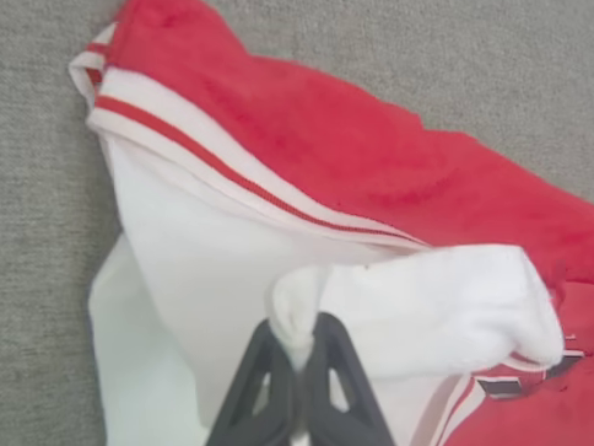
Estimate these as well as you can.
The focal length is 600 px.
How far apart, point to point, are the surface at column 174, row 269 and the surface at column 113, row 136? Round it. Estimated: 0.04 meters.
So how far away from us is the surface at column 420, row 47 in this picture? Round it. Around 0.26 meters.
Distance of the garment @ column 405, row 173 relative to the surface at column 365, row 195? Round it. Close to 0.02 meters.
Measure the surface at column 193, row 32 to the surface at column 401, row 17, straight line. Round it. roughly 0.11 meters
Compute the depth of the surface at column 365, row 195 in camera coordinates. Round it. The camera is 0.21 meters from the surface at column 365, row 195.
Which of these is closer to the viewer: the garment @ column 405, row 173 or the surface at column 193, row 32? That would be the surface at column 193, row 32.
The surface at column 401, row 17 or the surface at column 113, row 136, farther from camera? The surface at column 401, row 17 is further away.
